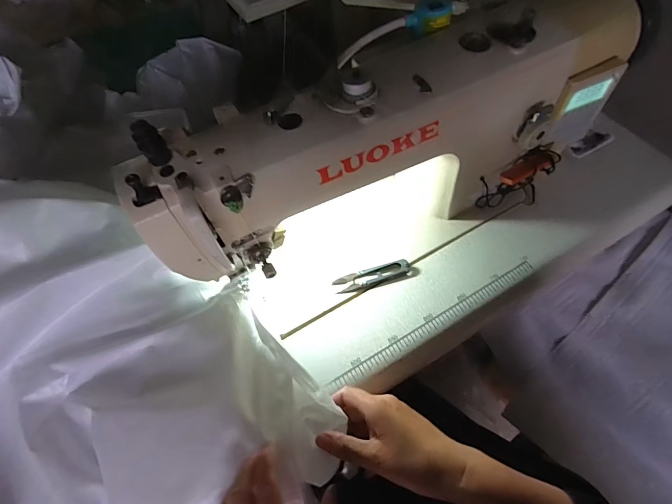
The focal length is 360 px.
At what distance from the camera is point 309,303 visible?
465 mm

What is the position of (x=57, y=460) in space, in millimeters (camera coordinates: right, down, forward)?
(-271, 203, 373)

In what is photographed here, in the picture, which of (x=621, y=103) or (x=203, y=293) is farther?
(x=621, y=103)

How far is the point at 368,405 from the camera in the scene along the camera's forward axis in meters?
0.353

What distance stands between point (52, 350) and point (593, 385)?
77.4 centimetres

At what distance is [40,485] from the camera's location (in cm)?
36.8

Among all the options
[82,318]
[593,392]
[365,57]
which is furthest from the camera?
[593,392]

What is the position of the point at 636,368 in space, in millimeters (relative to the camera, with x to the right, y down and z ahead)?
(480, 186, 570)

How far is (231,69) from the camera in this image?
169.0 cm

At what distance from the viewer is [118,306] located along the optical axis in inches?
18.20

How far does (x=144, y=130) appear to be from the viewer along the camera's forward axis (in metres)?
0.277

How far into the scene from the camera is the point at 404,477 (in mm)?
316

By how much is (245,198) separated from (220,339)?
7.64 inches

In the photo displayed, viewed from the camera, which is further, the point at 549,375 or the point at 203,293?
the point at 549,375

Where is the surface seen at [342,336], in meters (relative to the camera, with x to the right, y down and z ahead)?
(0.008, 0.100, 0.438)

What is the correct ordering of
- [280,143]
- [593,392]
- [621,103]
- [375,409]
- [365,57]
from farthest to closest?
[621,103] → [593,392] → [365,57] → [375,409] → [280,143]

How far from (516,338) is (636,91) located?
77.3cm

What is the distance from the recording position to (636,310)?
616 millimetres

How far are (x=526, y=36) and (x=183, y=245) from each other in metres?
0.364

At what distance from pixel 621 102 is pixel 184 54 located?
62.85 inches

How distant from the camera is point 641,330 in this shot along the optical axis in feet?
1.958

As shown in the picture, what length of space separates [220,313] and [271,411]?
0.424ft

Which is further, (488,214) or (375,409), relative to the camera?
(488,214)
